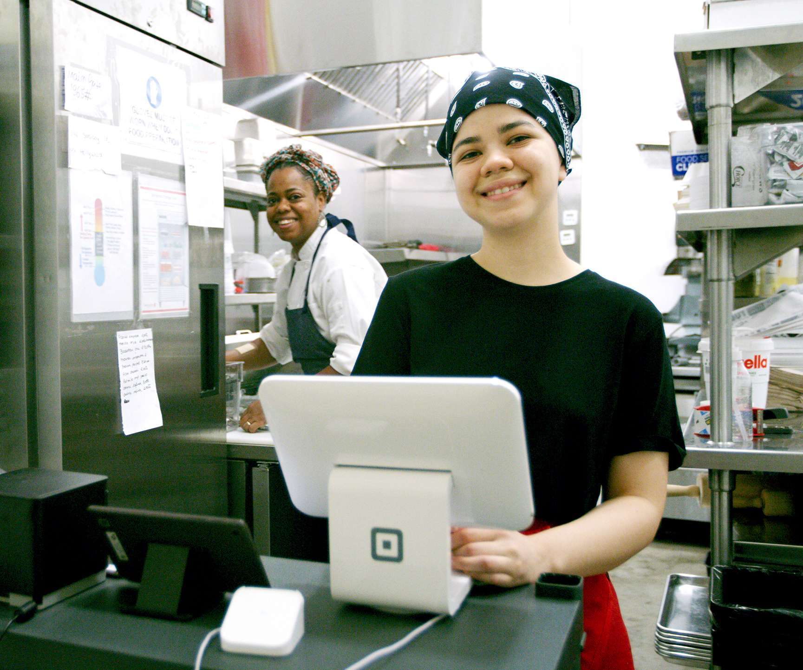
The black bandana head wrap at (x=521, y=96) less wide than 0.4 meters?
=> yes
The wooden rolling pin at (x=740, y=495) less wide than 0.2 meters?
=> yes
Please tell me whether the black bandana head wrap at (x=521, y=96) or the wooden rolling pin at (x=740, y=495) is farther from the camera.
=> the wooden rolling pin
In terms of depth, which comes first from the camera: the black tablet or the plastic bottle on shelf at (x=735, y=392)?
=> the black tablet
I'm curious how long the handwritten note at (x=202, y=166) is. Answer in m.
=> approximately 0.24 meters
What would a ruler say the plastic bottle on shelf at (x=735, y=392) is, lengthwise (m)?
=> approximately 0.21 meters
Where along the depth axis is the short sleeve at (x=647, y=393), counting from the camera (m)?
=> approximately 1.68 meters
